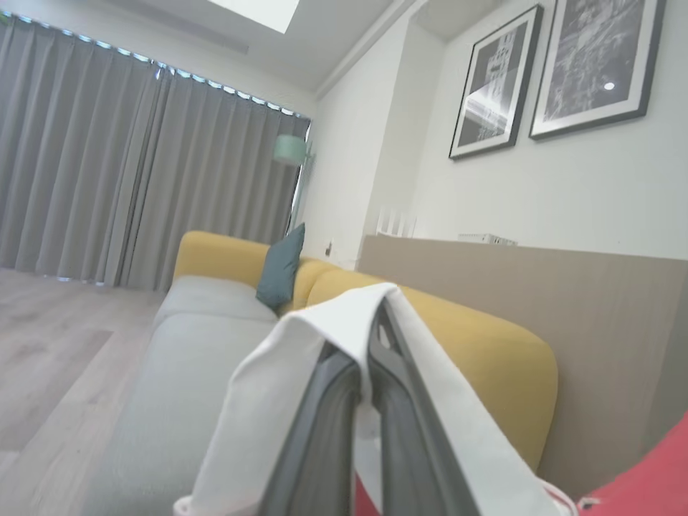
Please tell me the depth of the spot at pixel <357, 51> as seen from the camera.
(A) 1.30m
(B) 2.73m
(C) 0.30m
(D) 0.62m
B
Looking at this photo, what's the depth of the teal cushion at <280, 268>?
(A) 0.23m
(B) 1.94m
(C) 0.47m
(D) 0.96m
B
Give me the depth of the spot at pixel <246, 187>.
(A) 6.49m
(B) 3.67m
B
